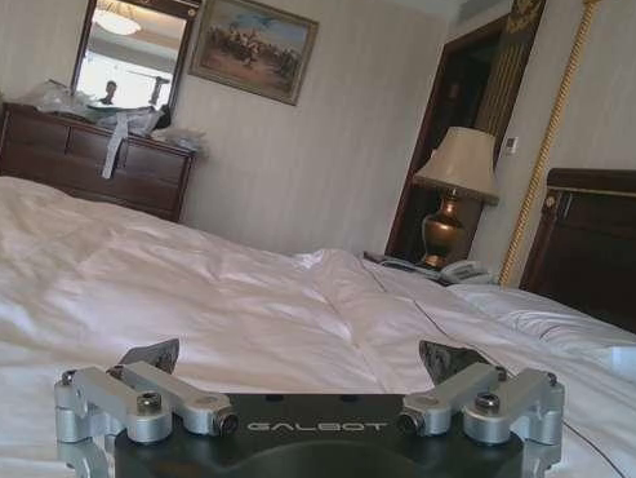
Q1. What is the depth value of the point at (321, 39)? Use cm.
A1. 370.0cm

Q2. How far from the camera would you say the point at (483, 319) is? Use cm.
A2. 111.7cm

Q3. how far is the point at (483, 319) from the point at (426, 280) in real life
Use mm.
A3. 620mm

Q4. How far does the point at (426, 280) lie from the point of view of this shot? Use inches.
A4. 68.3in

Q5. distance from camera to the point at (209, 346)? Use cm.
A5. 71.6cm

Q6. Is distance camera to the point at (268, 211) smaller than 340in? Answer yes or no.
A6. Yes

